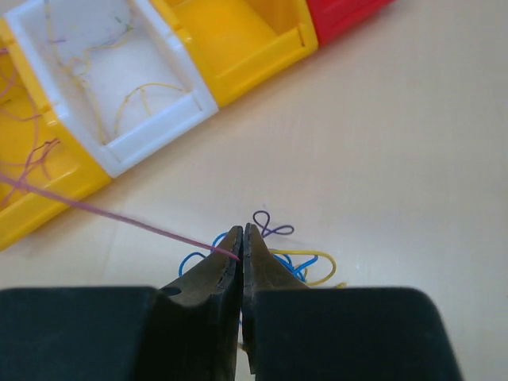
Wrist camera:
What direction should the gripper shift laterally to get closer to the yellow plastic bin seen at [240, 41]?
left
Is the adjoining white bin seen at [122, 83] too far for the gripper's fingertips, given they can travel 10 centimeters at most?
yes
